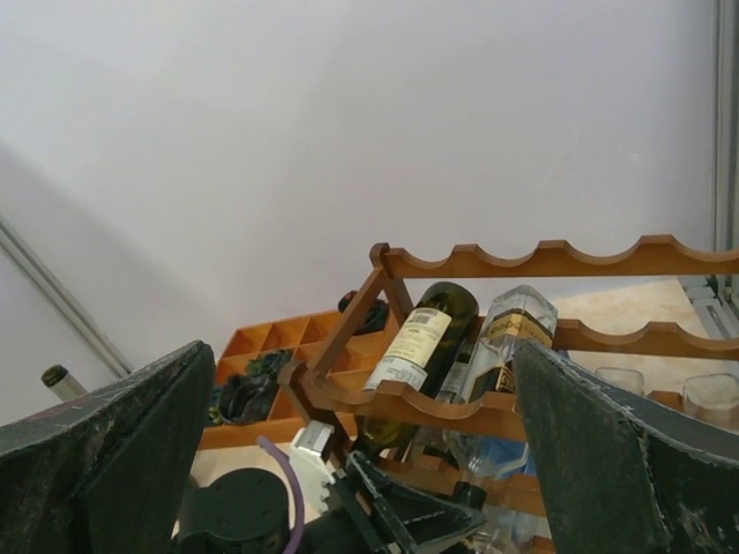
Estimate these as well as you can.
the spot at pixel 383,206 camera distance: 81.5 cm
nearer of the spot at pixel 269,296 and the spot at pixel 258,65: The spot at pixel 258,65
the spot at pixel 373,474 distance from lens: 41.2 cm
the spot at pixel 586,176 to the spot at pixel 156,49 dist: 65.4 cm
